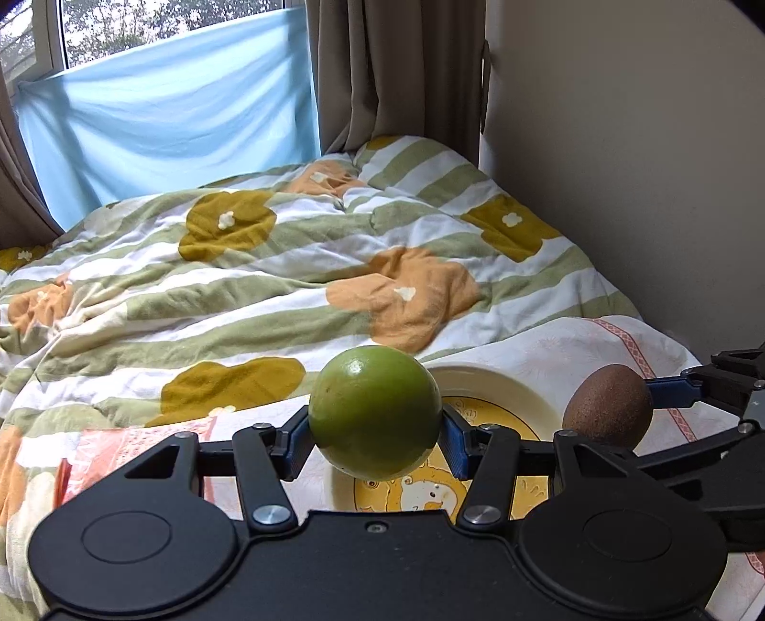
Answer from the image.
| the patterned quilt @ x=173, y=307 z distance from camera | 62.9cm |
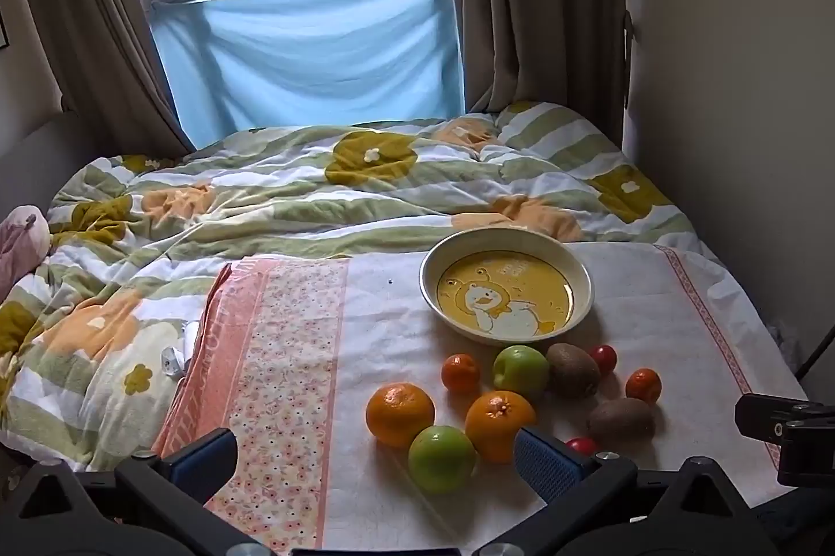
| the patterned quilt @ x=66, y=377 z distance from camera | 70.8cm |
